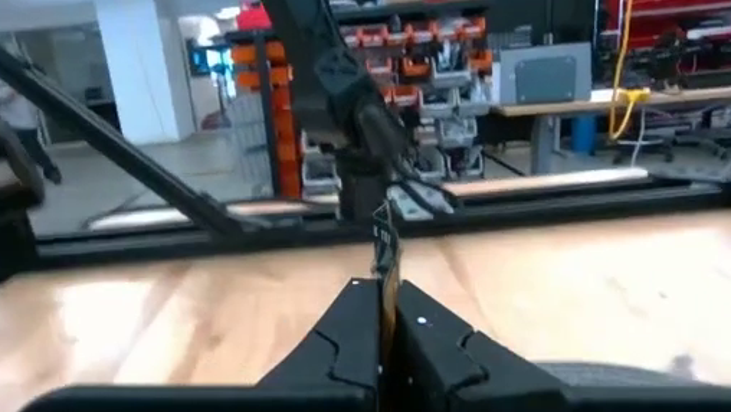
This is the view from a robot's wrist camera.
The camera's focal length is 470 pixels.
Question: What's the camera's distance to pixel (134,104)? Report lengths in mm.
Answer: 4152

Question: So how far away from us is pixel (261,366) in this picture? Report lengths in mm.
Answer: 277

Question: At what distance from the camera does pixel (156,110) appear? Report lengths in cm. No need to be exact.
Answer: 420

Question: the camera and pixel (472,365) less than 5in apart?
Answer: Yes.

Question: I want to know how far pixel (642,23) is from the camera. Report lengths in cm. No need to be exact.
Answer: 367

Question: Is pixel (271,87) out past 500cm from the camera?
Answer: No.

